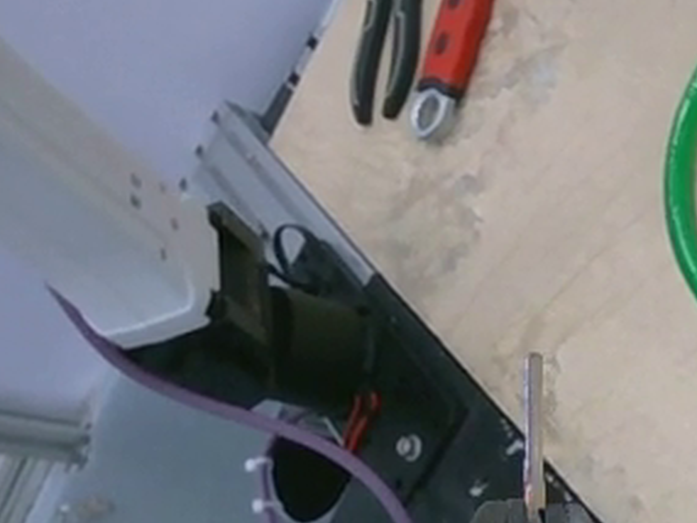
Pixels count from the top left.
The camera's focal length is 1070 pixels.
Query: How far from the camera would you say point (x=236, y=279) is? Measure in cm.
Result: about 53.1 cm
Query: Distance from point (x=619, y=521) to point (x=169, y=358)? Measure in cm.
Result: about 22.7 cm
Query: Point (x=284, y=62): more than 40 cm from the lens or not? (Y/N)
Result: Y
